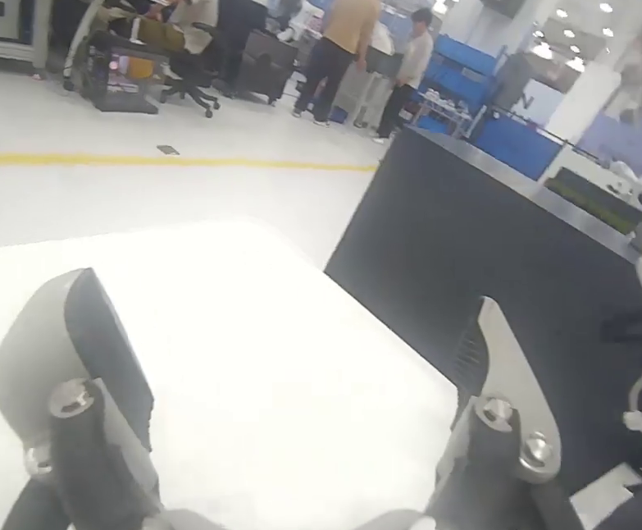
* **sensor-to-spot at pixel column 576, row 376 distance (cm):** 74
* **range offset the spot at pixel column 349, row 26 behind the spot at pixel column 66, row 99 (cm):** 159
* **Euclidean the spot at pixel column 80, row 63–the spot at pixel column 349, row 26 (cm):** 271
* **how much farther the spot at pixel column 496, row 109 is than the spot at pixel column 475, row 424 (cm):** 548
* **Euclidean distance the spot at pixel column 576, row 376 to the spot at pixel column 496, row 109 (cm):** 567
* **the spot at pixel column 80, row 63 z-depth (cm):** 264
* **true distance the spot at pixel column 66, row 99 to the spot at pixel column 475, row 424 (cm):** 330
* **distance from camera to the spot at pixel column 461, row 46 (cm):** 531
